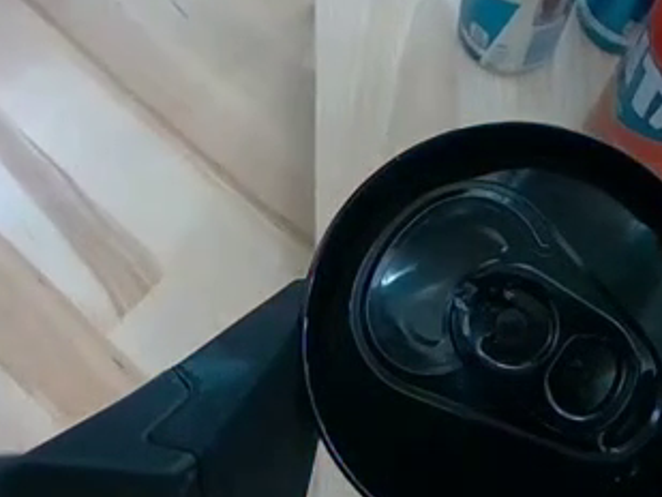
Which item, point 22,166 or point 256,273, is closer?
point 256,273

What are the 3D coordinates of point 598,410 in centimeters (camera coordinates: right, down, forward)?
(3.3, 2.0, 8.3)

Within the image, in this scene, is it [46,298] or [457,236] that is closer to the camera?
[457,236]

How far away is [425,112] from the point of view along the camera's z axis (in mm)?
339

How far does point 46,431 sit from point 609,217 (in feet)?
1.12

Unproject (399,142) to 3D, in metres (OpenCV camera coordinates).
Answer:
(0.034, -0.052, 0.337)

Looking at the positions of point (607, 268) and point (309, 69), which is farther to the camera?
point (309, 69)

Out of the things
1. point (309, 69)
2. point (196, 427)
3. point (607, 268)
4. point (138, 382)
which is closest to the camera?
point (196, 427)

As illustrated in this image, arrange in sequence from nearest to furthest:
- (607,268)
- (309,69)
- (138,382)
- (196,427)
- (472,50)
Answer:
(196,427)
(607,268)
(472,50)
(138,382)
(309,69)

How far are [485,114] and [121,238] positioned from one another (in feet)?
0.66

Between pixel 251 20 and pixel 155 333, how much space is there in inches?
7.22

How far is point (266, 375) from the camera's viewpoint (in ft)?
0.26

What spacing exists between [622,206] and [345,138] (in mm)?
258

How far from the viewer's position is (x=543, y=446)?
0.08 m

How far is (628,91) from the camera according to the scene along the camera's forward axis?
9.78 inches

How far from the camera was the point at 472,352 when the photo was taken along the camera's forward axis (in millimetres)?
88

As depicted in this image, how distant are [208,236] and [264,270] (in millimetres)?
35

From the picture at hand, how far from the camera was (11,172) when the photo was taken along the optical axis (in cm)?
40.6

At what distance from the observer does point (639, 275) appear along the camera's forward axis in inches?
3.41

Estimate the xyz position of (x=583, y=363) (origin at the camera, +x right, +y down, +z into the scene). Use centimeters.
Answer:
(3.2, 1.5, 8.5)

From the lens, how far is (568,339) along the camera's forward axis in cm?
8.5

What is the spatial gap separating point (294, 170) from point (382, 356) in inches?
11.90

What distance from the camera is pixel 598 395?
0.274ft
